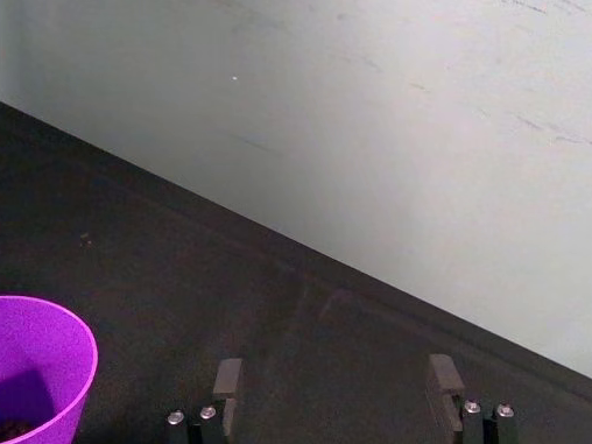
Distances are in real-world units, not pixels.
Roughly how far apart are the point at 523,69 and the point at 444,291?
34.9 cm

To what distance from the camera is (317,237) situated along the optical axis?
766 mm

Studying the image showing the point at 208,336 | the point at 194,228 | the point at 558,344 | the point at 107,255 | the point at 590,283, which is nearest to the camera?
the point at 208,336

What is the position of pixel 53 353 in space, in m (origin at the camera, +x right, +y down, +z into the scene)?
(-0.098, 0.053, 0.188)

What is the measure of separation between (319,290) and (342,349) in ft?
0.193

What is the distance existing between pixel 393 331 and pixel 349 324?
3.8 centimetres

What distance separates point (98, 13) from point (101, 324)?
2.064ft

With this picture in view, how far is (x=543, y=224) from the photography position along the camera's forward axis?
63.4cm

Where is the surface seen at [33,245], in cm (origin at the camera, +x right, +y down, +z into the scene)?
(-18.8, 1.7, 33.0)

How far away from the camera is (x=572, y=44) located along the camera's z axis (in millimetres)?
538

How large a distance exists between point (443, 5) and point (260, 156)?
13.56 inches

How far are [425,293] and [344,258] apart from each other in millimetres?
142

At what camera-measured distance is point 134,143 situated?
2.672 ft

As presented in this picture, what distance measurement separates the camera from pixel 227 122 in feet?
2.410

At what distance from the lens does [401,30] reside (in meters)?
0.596

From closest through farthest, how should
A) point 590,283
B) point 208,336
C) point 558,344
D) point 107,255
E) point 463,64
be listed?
1. point 208,336
2. point 107,255
3. point 463,64
4. point 590,283
5. point 558,344

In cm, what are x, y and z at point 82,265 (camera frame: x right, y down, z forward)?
(-15.2, 3.1, 32.8)

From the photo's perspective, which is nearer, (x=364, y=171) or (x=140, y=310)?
(x=140, y=310)

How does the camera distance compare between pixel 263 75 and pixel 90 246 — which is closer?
pixel 90 246

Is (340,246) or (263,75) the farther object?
(340,246)

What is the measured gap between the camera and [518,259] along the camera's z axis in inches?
26.24

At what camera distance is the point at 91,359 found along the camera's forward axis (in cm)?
16.3

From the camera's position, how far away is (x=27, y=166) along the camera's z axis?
402mm
